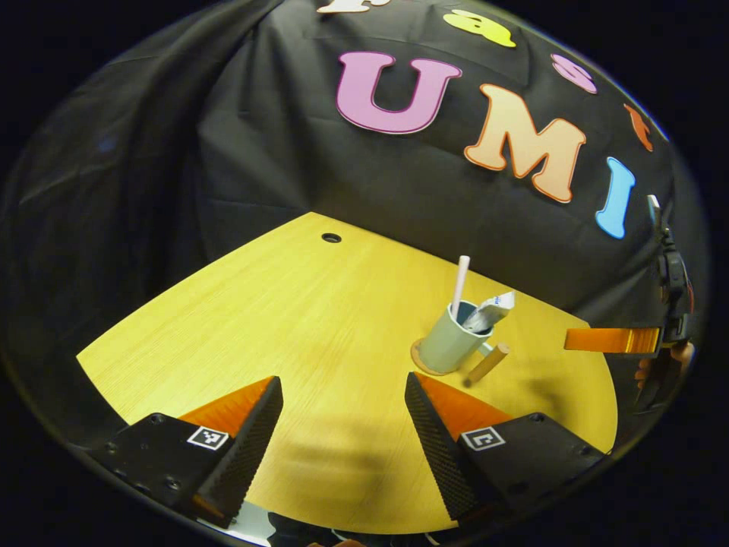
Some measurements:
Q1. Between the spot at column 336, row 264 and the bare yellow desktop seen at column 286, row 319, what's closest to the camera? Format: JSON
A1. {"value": "bare yellow desktop seen at column 286, row 319"}

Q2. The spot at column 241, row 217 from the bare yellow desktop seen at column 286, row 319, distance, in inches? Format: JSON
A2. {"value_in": 20.3}

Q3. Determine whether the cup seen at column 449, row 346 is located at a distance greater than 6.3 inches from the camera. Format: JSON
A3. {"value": true}

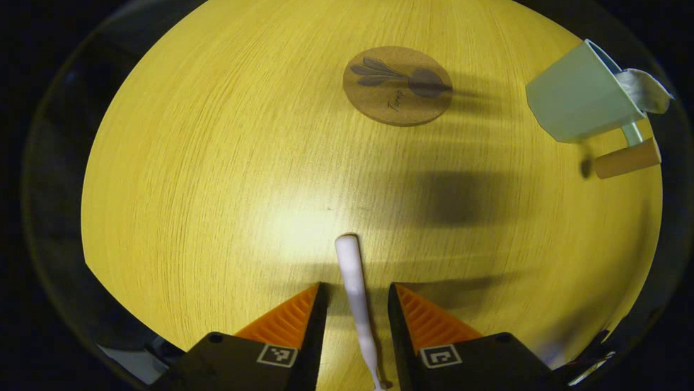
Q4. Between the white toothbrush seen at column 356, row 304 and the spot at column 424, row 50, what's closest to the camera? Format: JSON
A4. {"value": "white toothbrush seen at column 356, row 304"}

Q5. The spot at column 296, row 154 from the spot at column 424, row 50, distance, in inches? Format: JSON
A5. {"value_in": 6.2}

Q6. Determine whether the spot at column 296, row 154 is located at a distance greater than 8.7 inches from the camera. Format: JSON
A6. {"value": false}

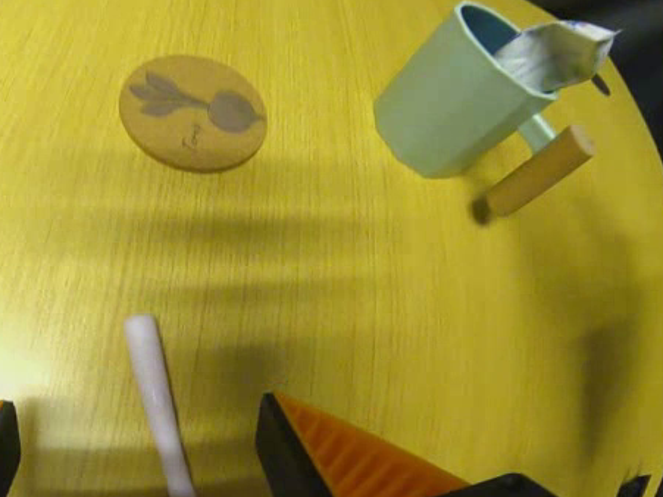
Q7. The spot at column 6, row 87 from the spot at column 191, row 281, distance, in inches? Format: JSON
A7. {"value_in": 5.9}

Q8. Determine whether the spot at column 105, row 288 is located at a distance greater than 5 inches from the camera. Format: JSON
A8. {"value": true}

